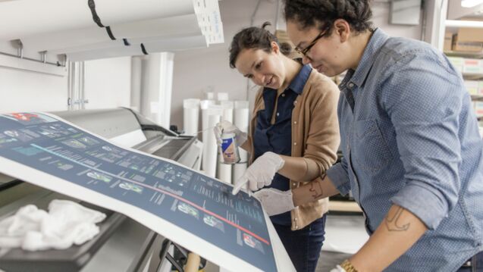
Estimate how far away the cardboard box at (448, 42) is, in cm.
344.5
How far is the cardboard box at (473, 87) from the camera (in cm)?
336.7
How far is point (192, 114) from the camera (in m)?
3.42
